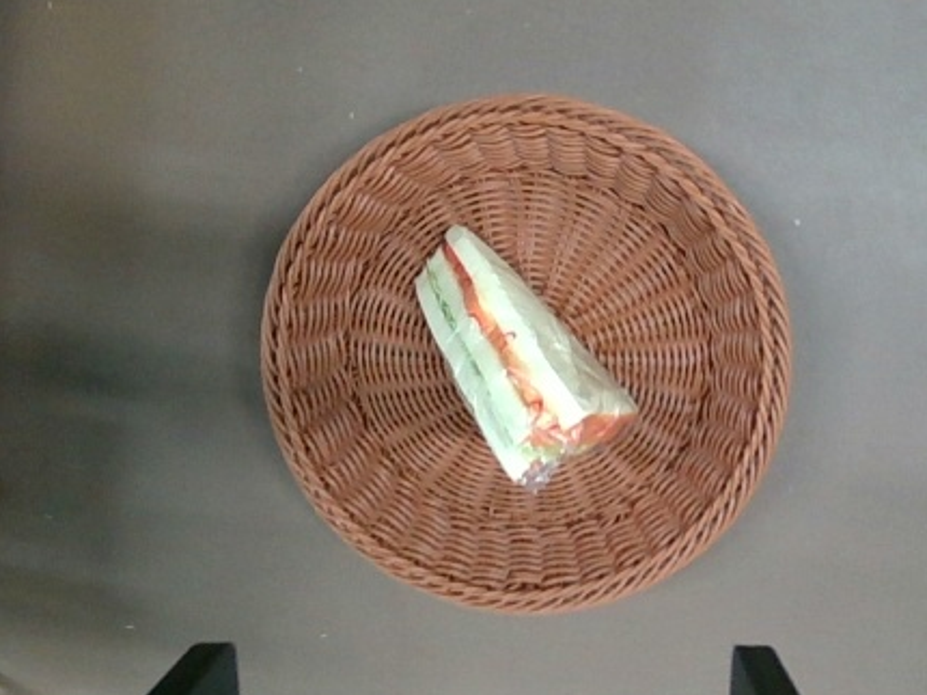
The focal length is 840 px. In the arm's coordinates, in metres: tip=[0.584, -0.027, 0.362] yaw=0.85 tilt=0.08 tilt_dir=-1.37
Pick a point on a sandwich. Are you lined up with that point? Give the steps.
Sandwich: pixel (516, 359)
Going straight down, the gripper lands at: (548, 383)
Gap right in the picture ≈ -0.016 m
Gap up in the picture ≈ 0.009 m
Picture right, in the arm's axes = (cos(yaw), sin(yaw)) = (cos(0.85), sin(0.85)) = (0.660, 0.751)
Picture up, in the arm's axes = (-sin(yaw), cos(yaw)) = (-0.751, 0.660)
Move = gap right × picture right + gap up × picture up = -0.016 × (0.660, 0.751) + 0.009 × (-0.751, 0.660) = (-0.017, -0.006) m
Target = tip + move = (0.584, -0.027) + (-0.017, -0.006) = (0.567, -0.033) m
Distance to move = √((-0.017)² + (-0.006)²) = 0.018 m
Lined up (within 0.02 m)? 0.018 < 0.02, so yes
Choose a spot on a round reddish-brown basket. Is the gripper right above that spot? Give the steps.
Round reddish-brown basket: pixel (688, 279)
Going straight down, the gripper lands at: (548, 383)
Gap right in the picture ≈ 0.078 m
Gap up in the picture ≈ 0.038 m
Picture right, in the arm's axes = (cos(yaw), sin(yaw)) = (cos(0.85), sin(0.85)) = (0.660, 0.751)
Picture up, in the arm's axes = (-sin(yaw), cos(yaw)) = (-0.751, 0.660)
Move = gap right × picture right + gap up × picture up = 0.078 × (0.660, 0.751) + 0.038 × (-0.751, 0.660) = (0.023, 0.084) m
Target = tip + move = (0.584, -0.027) + (0.023, 0.084) = (0.607, 0.057) m
Distance to move = √(0.023² + 0.084²) = 0.087 m
Lined up (within 0.02 m)? 0.087 ≥ 0.02, so no
